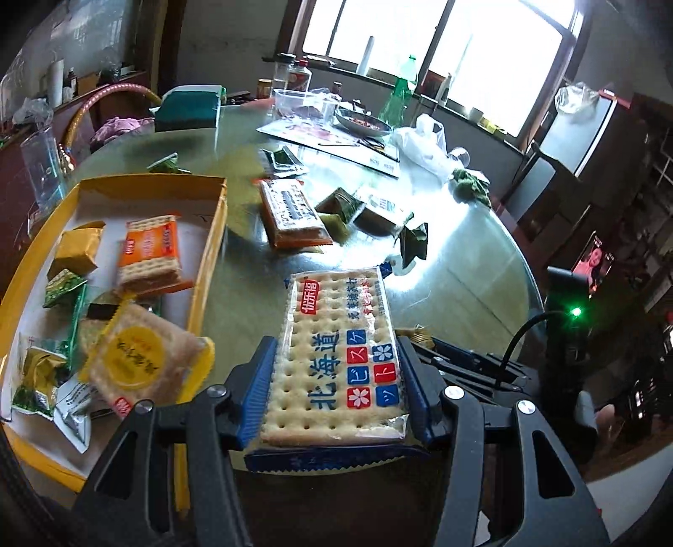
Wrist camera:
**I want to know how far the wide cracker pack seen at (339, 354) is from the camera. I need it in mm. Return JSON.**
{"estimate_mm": 112}

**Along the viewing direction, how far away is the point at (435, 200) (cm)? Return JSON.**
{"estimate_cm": 48.6}

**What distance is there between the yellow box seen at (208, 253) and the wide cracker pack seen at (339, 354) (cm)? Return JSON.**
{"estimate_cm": 14.5}

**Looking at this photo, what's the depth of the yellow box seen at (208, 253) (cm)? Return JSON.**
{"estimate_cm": 19.6}

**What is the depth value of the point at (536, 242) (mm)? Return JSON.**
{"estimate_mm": 914}

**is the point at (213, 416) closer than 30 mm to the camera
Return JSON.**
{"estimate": false}

